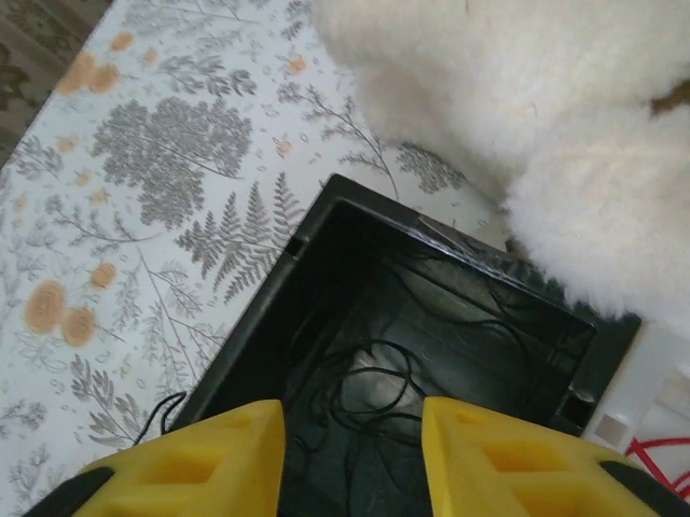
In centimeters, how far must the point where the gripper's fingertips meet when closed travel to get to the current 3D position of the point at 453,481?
2.8

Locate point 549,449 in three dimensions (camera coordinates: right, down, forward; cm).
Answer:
(3.3, 3.1, 6.8)

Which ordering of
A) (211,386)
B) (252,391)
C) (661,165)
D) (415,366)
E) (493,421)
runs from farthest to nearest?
(415,366), (252,391), (211,386), (661,165), (493,421)

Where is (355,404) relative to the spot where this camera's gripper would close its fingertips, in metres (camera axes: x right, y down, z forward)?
(0.002, 0.040, 0.125)

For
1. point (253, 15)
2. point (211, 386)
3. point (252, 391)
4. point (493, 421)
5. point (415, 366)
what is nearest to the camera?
point (493, 421)

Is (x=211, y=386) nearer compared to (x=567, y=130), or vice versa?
(x=567, y=130)

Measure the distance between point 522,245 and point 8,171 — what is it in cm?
43.8

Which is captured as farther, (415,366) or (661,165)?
(415,366)

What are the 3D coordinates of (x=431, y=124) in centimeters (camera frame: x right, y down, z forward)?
(4.1, -6.5, 20.5)

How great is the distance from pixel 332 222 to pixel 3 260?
325mm

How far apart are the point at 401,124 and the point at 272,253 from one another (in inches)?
4.30

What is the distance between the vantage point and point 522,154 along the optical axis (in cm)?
13.3

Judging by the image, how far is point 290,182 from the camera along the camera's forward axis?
274 mm

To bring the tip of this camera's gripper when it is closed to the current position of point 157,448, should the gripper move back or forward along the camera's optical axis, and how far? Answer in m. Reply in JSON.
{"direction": "back", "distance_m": 0.024}

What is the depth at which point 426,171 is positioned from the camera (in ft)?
0.807

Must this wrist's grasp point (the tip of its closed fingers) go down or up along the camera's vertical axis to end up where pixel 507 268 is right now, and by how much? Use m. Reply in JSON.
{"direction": "up", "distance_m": 0.032}

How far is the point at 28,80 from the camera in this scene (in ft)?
1.413

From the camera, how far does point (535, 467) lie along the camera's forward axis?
72 millimetres

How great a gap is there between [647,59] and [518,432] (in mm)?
115

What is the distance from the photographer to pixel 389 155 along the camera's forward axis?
257mm

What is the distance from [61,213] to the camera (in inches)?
13.19

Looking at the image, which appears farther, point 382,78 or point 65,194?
point 65,194

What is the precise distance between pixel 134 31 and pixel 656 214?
0.428 meters

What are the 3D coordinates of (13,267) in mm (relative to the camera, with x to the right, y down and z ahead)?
(-270, 8, 335)

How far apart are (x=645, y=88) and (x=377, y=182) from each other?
0.490 ft

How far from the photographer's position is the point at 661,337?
120mm

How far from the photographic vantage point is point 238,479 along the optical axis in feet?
0.201
